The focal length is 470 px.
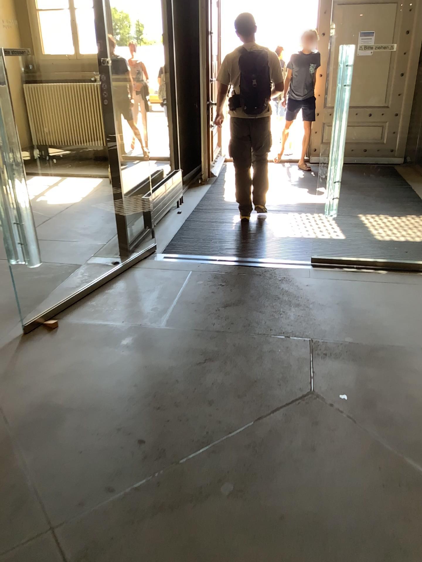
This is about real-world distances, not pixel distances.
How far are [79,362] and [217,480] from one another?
1082 mm

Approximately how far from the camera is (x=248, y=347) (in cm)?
262

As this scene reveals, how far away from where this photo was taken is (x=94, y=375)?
7.87 ft

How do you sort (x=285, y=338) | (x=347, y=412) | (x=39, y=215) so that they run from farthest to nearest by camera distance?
(x=39, y=215)
(x=285, y=338)
(x=347, y=412)

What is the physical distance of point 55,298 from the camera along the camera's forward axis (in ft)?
10.3

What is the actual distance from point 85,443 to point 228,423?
61 centimetres

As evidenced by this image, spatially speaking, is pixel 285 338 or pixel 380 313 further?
pixel 380 313

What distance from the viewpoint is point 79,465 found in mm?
1859

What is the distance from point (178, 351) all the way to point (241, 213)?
2.20 m

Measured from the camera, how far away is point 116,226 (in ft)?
12.3

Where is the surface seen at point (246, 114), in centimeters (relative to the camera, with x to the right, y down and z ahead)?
(32, -142, 414)

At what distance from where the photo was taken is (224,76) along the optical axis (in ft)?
13.8

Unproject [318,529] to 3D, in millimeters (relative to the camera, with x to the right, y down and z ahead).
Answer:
(370, 867, 1594)

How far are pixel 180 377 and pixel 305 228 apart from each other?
2.49 m

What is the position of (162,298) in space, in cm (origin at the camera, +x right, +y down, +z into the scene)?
(-32, 16, 316)

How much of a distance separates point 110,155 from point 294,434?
8.17ft

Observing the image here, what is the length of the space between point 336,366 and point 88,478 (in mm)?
1330

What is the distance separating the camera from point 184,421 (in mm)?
2078

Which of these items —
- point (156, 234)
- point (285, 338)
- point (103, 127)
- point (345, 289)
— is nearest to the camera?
point (285, 338)

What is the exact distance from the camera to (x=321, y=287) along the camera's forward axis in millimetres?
3264

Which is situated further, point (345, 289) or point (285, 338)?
point (345, 289)

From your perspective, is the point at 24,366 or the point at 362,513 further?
the point at 24,366

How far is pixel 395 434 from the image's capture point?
198cm
